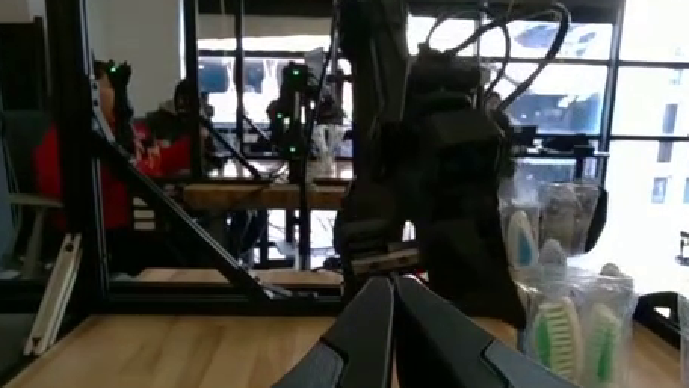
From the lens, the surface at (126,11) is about 11.5 ft away.
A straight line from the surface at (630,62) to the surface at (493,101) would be 15.9 ft long.
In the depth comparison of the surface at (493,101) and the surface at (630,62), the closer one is the surface at (493,101).
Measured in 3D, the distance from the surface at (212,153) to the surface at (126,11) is 7.1 ft.
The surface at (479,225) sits 1.0 ft from the camera.
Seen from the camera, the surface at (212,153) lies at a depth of 6.4 ft.
